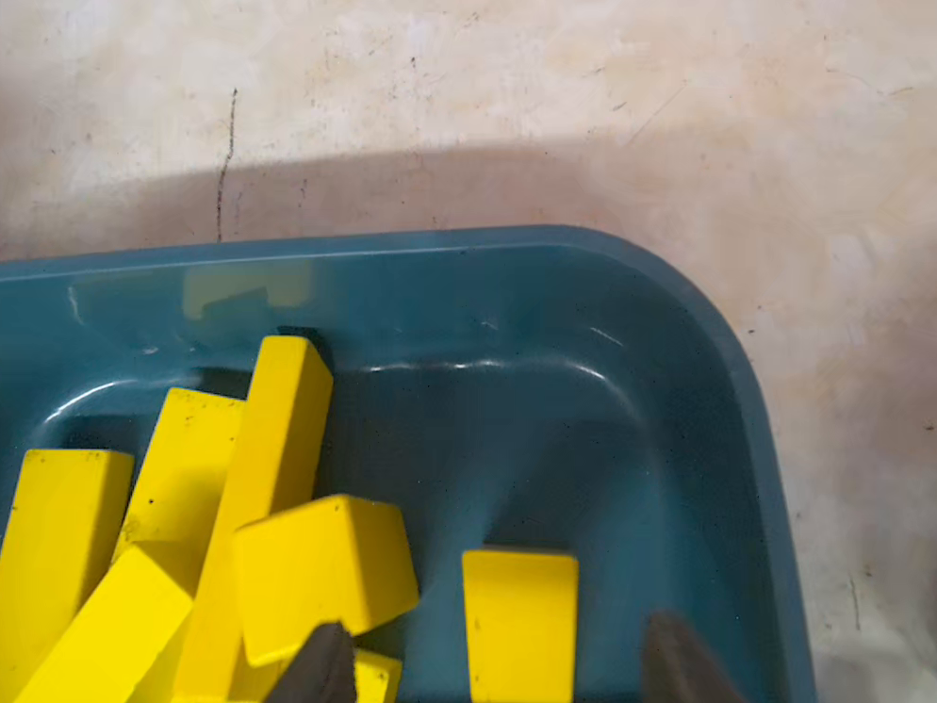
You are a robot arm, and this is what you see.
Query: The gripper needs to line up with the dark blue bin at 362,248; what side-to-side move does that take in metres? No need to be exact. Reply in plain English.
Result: For the dark blue bin at 362,248: 0.03 metres to the left.
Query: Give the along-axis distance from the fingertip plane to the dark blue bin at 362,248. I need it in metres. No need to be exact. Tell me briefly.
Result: Approx. 0.09 metres.
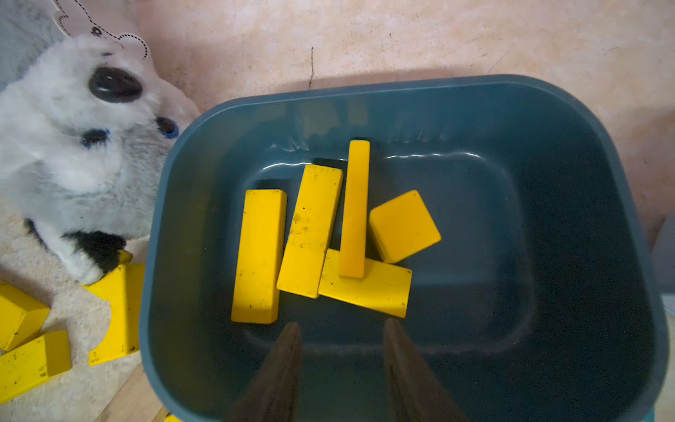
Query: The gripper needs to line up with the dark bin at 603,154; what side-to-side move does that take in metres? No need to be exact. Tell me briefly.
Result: For the dark bin at 603,154: 0.13 metres to the right.
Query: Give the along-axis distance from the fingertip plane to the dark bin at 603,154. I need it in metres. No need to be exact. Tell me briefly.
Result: Approx. 0.06 metres.
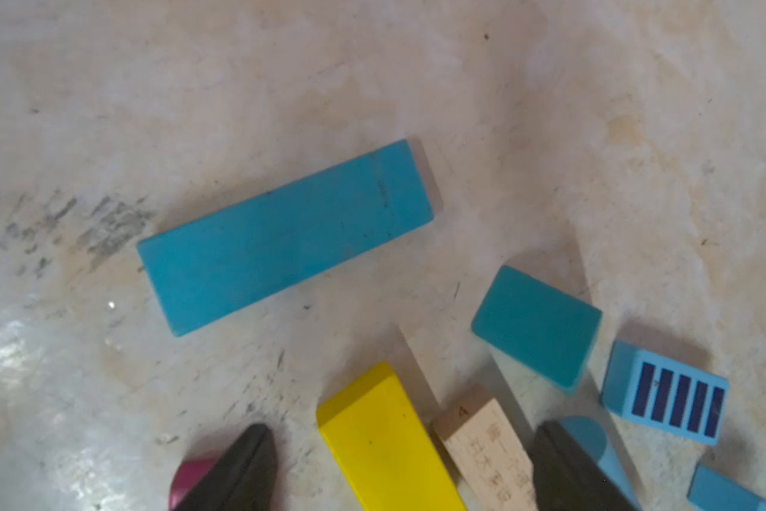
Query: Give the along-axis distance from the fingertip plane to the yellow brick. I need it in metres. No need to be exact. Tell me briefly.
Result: Approx. 0.02 metres.
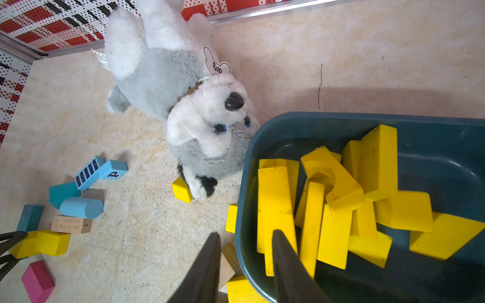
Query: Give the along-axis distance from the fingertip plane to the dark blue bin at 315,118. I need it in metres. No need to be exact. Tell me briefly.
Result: Approx. 0.10 metres.
